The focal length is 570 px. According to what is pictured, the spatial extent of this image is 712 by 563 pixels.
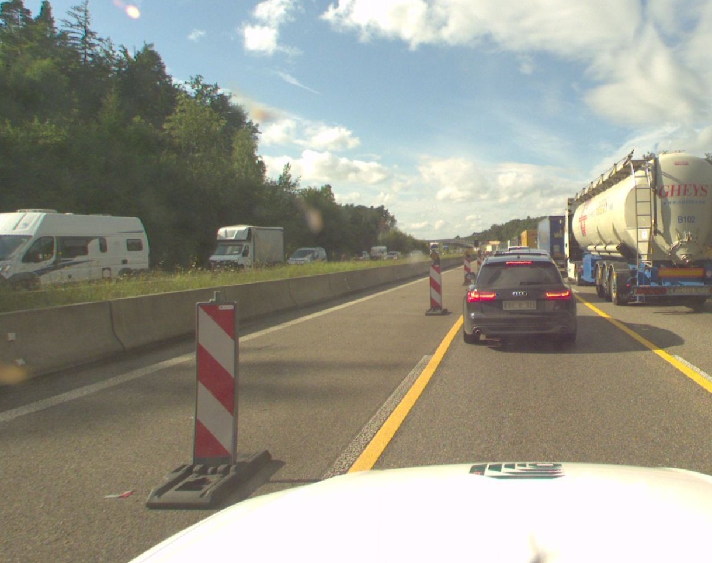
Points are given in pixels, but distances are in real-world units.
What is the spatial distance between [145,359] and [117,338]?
881 millimetres

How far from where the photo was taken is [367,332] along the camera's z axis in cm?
1113

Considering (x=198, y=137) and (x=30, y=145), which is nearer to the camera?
(x=30, y=145)

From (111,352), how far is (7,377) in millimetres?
1736

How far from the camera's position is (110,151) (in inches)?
1869

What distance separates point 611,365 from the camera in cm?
689

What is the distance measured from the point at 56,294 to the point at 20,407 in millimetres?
4520

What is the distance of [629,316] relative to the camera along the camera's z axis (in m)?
11.6

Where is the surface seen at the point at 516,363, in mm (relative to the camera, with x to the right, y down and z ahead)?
(2163, 1101, 7410)

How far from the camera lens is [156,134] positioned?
5400cm

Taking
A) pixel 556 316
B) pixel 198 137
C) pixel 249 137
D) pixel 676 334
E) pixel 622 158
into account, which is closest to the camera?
pixel 556 316

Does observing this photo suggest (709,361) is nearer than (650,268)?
Yes

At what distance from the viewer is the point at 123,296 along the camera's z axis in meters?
11.0

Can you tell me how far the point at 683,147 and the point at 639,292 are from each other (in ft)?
11.3

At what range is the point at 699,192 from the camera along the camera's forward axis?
11049mm

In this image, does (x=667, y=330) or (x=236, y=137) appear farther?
(x=236, y=137)

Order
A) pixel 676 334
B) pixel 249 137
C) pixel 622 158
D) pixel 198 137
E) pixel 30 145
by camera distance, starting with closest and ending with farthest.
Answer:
1. pixel 676 334
2. pixel 622 158
3. pixel 30 145
4. pixel 198 137
5. pixel 249 137

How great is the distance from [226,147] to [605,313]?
48915 mm

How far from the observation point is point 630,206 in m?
12.0

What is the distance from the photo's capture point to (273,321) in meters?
13.7

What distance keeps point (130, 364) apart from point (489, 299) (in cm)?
509

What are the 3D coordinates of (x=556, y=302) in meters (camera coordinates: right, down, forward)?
(3.03, 0.34, 8.12)

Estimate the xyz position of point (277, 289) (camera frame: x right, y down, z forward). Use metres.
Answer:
(-1.85, 0.18, 16.04)
